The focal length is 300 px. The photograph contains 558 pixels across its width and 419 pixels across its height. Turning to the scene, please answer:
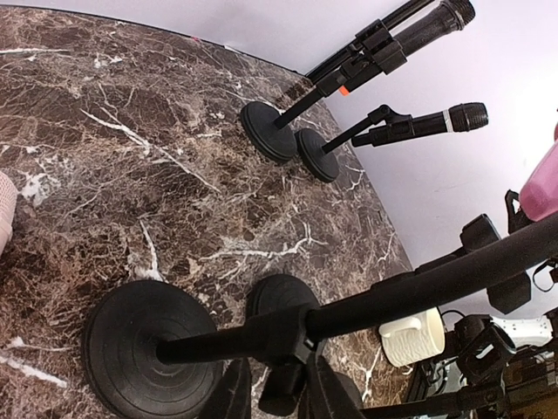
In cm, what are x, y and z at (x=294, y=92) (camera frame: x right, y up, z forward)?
(5.0, 26.0, 62.8)

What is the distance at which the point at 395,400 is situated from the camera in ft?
1.28

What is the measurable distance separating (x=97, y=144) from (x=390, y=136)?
41.2 centimetres

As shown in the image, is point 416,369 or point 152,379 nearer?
point 152,379

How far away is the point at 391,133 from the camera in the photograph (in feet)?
1.46

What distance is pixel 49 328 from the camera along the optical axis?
0.481 ft

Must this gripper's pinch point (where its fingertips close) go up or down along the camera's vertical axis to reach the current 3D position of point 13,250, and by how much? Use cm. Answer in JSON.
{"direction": "up", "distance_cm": 2.7}

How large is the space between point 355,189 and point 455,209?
0.31 metres

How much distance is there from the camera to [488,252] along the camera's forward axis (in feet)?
0.25

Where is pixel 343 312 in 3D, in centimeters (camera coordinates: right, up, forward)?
(2.5, -3.6, 9.9)

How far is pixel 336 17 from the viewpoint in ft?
1.91

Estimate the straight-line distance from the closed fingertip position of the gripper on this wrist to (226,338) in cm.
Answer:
4.8

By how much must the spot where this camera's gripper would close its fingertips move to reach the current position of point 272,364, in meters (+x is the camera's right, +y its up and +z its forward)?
(-0.002, 0.000, 0.003)

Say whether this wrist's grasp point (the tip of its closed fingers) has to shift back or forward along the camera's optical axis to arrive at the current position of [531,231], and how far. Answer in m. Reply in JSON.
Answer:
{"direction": "back", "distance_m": 0.024}

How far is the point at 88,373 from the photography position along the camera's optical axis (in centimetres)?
14.5

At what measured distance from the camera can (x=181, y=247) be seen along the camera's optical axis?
0.841 feet

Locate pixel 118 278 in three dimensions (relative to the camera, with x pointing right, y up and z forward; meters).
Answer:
(-0.115, -0.051, 0.200)

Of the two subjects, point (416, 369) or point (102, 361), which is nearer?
point (102, 361)

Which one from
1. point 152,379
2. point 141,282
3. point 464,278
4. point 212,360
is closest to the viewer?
point 464,278

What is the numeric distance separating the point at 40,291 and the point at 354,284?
414 mm

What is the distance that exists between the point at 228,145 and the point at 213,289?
19.0 centimetres

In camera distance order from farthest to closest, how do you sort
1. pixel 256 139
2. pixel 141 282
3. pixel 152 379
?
pixel 256 139
pixel 141 282
pixel 152 379

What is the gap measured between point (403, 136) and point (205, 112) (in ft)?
0.99

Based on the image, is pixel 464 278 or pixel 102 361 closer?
pixel 464 278

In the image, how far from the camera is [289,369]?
0.295 feet

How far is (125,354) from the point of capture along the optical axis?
165mm

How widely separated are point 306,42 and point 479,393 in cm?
73.5
